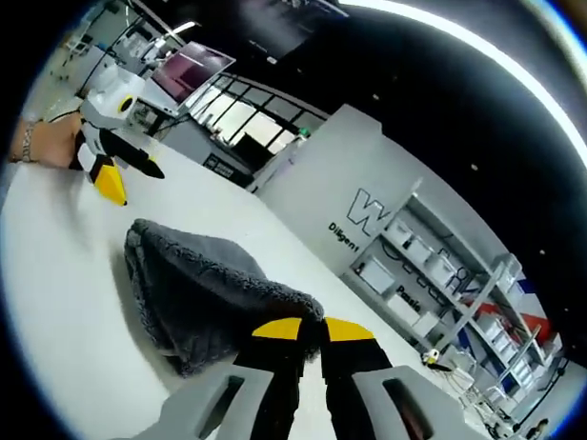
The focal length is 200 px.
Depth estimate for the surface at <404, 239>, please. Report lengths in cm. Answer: About 202.0 centimeters from the camera.
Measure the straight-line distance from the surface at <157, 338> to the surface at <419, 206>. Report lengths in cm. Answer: I'd say 249.5 centimeters.
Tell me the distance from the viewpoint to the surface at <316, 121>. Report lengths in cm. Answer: Around 375.9 centimeters.
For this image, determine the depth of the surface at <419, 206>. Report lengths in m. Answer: Around 2.027 meters.
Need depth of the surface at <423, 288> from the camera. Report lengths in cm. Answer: 220.7 centimeters.
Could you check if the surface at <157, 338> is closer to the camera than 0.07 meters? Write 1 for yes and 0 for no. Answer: 0
